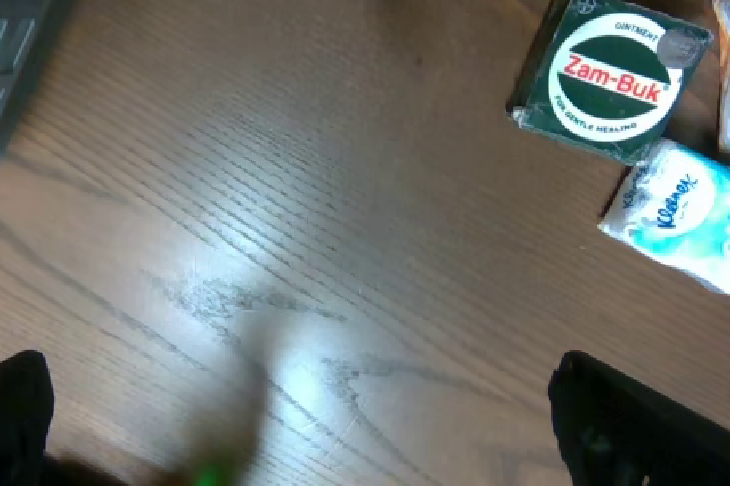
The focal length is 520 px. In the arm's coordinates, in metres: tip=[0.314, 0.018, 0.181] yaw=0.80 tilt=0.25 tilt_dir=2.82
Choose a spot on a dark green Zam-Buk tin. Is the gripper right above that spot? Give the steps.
Dark green Zam-Buk tin: pixel (617, 53)
Going straight down, the gripper lands at: (332, 179)
Error right in the picture ~ 0.125 m
Error up in the picture ~ 0.067 m
Picture right, in the arm's axes = (cos(yaw), sin(yaw)) = (cos(0.80), sin(0.80)) = (0.697, 0.717)
Picture up, in the arm's axes = (-sin(yaw), cos(yaw)) = (-0.717, 0.697)
Move = error right * picture right + error up * picture up = 0.125 * (0.697, 0.717) + 0.067 * (-0.717, 0.697) = (0.039, 0.136) m
Goal = tip + move = (0.314, 0.018) + (0.039, 0.136) = (0.353, 0.154) m
Distance to move = sqrt(0.039**2 + 0.136**2) = 0.141 m
Lined up (within 0.02 m)? 0.141 >= 0.02, so no
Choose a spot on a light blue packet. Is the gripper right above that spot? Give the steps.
Light blue packet: pixel (710, 219)
Going straight down, the gripper lands at: (332, 179)
Error right in the picture ~ 0.173 m
Error up in the picture ~ -0.006 m
Picture right, in the arm's axes = (cos(yaw), sin(yaw)) = (cos(0.80), sin(0.80)) = (0.697, 0.717)
Picture up, in the arm's axes = (-sin(yaw), cos(yaw)) = (-0.717, 0.697)
Move = error right * picture right + error up * picture up = 0.173 * (0.697, 0.717) + (-0.006) * (-0.717, 0.697) = (0.125, 0.120) m
Goal = tip + move = (0.314, 0.018) + (0.125, 0.120) = (0.439, 0.138) m
Distance to move = sqrt(0.125**2 + 0.120**2) = 0.173 m
Lined up (within 0.02 m)? 0.173 >= 0.02, so no
